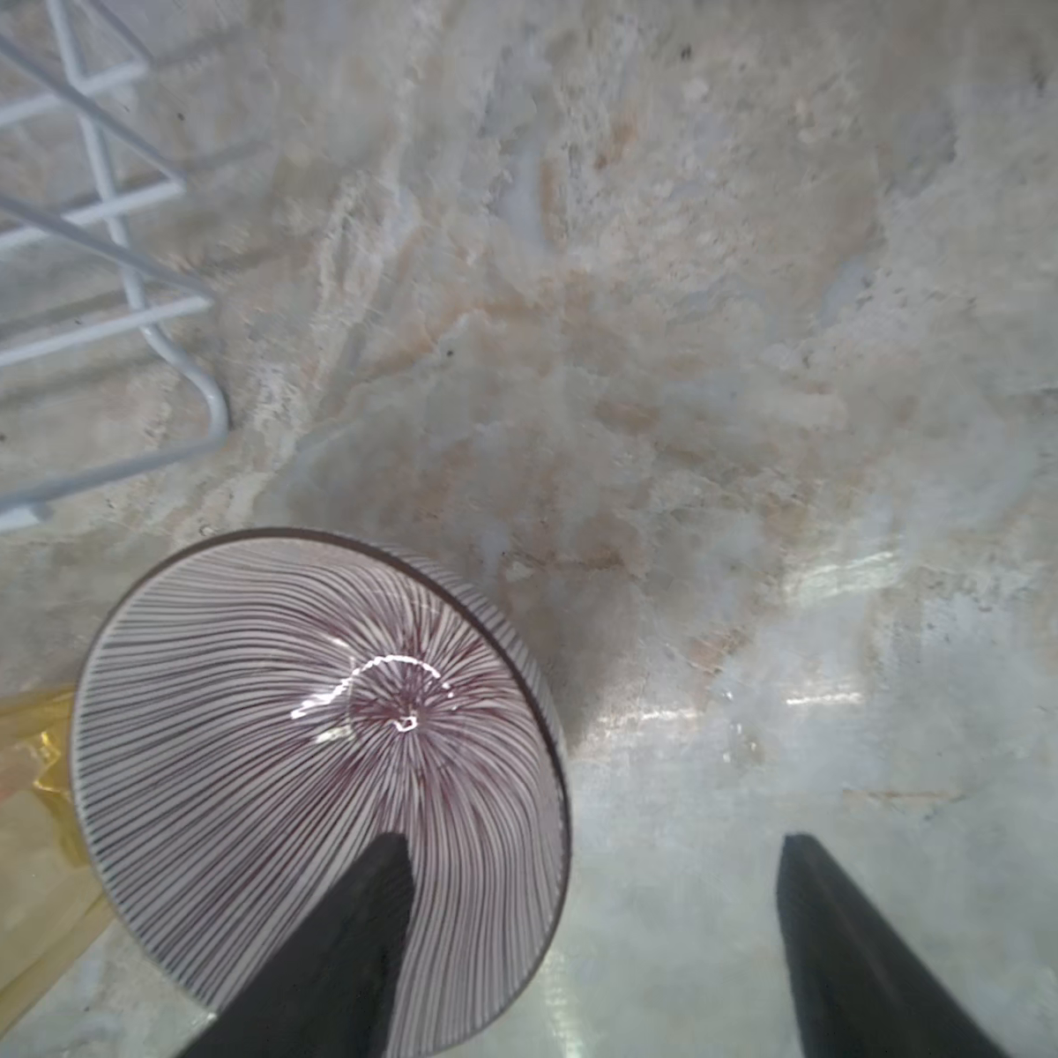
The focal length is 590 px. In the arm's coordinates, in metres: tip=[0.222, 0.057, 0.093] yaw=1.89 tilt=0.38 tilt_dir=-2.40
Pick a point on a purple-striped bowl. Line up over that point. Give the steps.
Purple-striped bowl: at (312, 699)
Where the gripper would land: (632, 683)
Offset right in the picture: about -0.089 m
Offset up in the picture: about -0.003 m
Picture right, in the arm's axes = (cos(yaw), sin(yaw)) = (cos(1.89), sin(1.89)) = (-0.314, 0.949)
Picture up, in the arm's axes = (-sin(yaw), cos(yaw)) = (-0.949, -0.314)
Move = offset right * picture right + offset up * picture up = -0.089 * (-0.314, 0.949) + (-0.003) * (-0.949, -0.314) = (0.031, -0.084) m
Target = tip + move = (0.222, 0.057) + (0.031, -0.084) = (0.253, -0.027) m
Distance to move = sqrt(0.031^2 + (-0.084)^2) = 0.090 m
Lined up before moving (within 0.02 m)? 0.090 >= 0.02, so no
